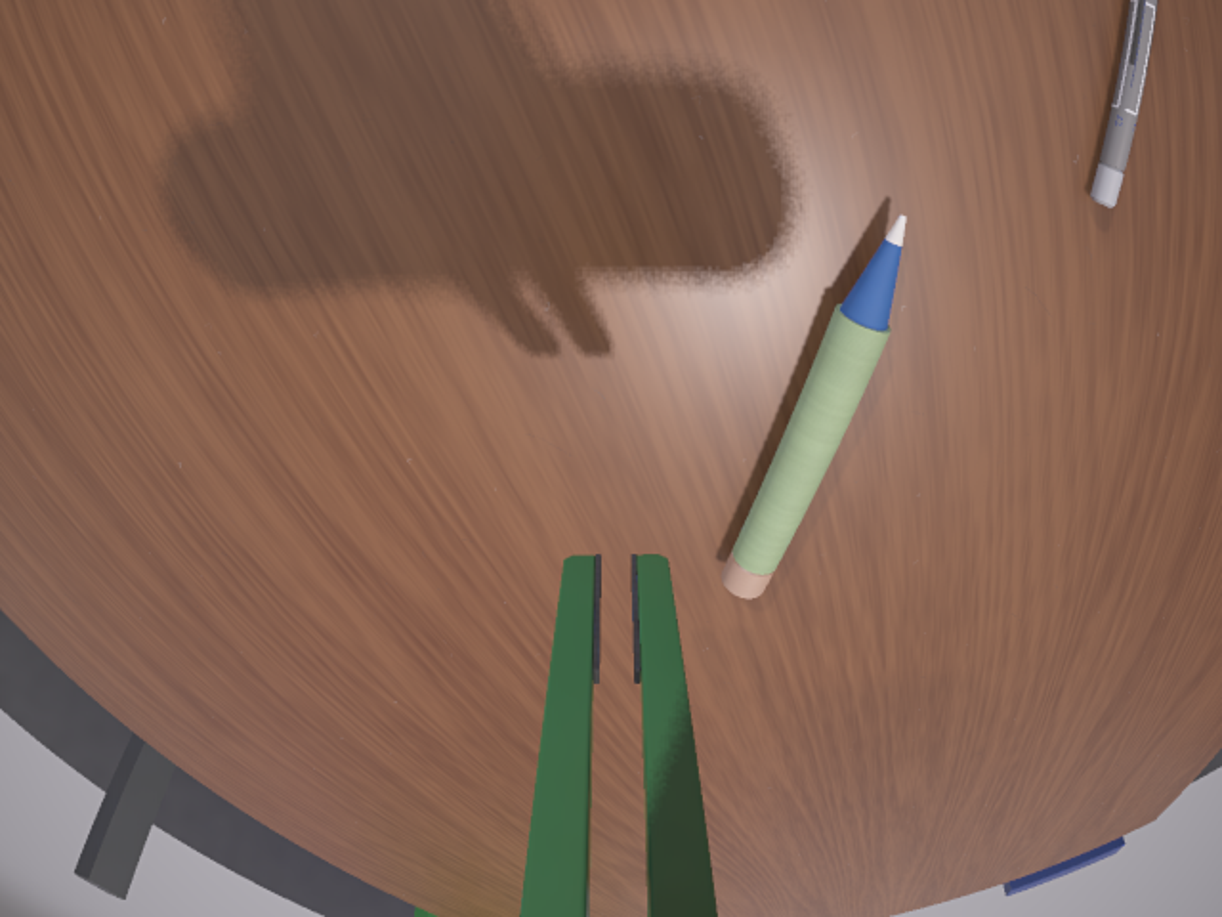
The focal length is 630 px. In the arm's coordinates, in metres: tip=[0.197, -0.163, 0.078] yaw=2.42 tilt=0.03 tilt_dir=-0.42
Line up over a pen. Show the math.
Pen: at (1125, 102)
Going straight down, the gripper lands at: (620, 405)
Offset right in the image: about 0.141 m
Offset up in the image: about 0.108 m
Image right, in the arm's axes = (cos(yaw), sin(yaw)) = (cos(2.42), sin(2.42)) = (-0.751, 0.661)
Image up, in the arm's axes = (-sin(yaw), cos(yaw)) = (-0.661, -0.751)
Move = offset right * image right + offset up * image up = 0.141 * (-0.751, 0.661) + 0.108 * (-0.661, -0.751) = (-0.177, 0.012) m
Goal = tip + move = (0.197, -0.163) + (-0.177, 0.012) = (0.020, -0.151) m
Distance to move = sqrt((-0.177)^2 + 0.012^2) = 0.177 m
Lined up before moving (within 0.02 m)? 0.177 >= 0.02, so no
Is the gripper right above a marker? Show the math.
Marker: at (818, 421)
Going straight down, the gripper lands at: (620, 405)
Offset right in the image: about 0.056 m
Offset up in the image: about 0.005 m, after correcting for the viewing angle (in raw pixels, the point is below the landing spot)
Image right, in the arm's axes = (cos(yaw), sin(yaw)) = (cos(2.42), sin(2.42)) = (-0.751, 0.661)
Image up, in the arm's axes = (-sin(yaw), cos(yaw)) = (-0.661, -0.751)
Move = offset right * image right + offset up * image up = 0.056 * (-0.751, 0.661) + 0.005 * (-0.661, -0.751) = (-0.045, 0.033) m
Goal = tip + move = (0.197, -0.163) + (-0.045, 0.033) = (0.152, -0.130) m
Distance to move = sqrt((-0.045)^2 + 0.033^2) = 0.056 m
Lined up (within 0.02 m)? 0.056 >= 0.02, so no
